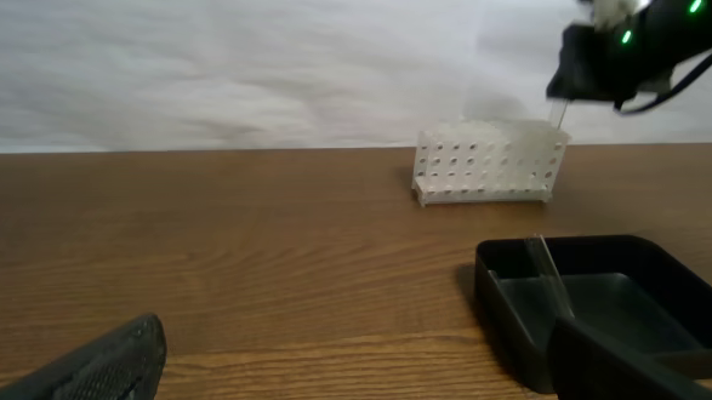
- What's the distance to the tray at column 506, row 303 from the camera position? Measure in cm.
- Approx. 30.5 centimetres
- How long would a straight line from the tray at column 506, row 303 to point column 675, row 329 be? Measure in cm.
- Approx. 16.6 centimetres
- What's the distance to point column 220, row 165 from the camera position? Measure in cm.
- Approx. 56.9 centimetres
- Depth check: is point column 546, row 1 in front of point column 675, row 329 from the camera's point of view?
- No
- What's the spatial distance between point column 268, row 232 and point column 220, row 165? Measure in cm.
- Approx. 18.9 centimetres
